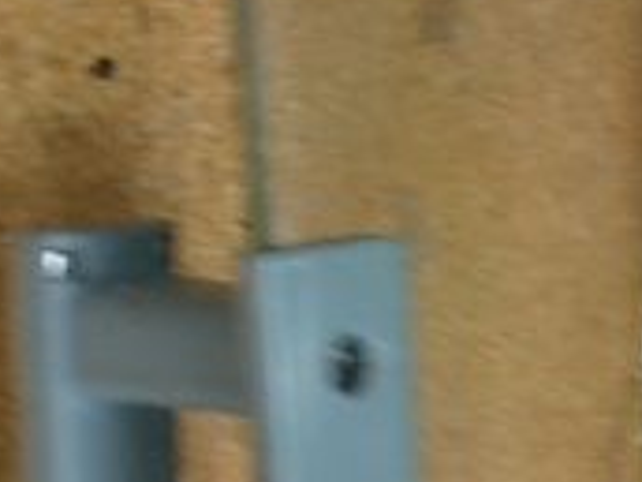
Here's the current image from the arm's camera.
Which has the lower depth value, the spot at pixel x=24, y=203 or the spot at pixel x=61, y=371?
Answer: Should be the spot at pixel x=61, y=371.
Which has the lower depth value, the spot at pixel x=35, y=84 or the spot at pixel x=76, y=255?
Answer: Should be the spot at pixel x=76, y=255.
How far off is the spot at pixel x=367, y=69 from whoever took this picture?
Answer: It's roughly 214 millimetres from the lens.
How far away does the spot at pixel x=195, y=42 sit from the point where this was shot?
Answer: Roughly 189 millimetres from the viewpoint.
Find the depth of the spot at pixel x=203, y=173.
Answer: The camera is 191 millimetres from the spot at pixel x=203, y=173.
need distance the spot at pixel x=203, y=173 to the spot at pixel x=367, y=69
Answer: It comes to 42 millimetres.
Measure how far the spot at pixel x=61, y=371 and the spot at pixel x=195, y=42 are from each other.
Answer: roughly 64 millimetres
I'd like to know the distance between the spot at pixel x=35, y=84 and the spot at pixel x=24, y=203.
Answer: Around 17 millimetres, point to point.
